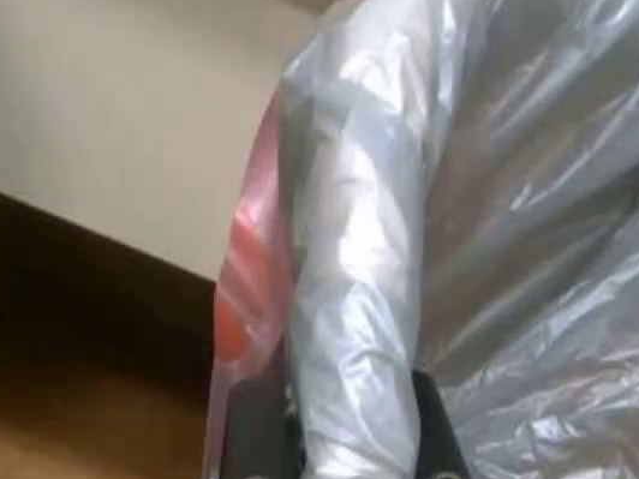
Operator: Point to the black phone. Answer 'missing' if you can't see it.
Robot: missing
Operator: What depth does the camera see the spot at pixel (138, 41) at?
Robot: 32.0 centimeters
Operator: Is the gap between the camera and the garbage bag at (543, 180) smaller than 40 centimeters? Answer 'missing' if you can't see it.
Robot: yes
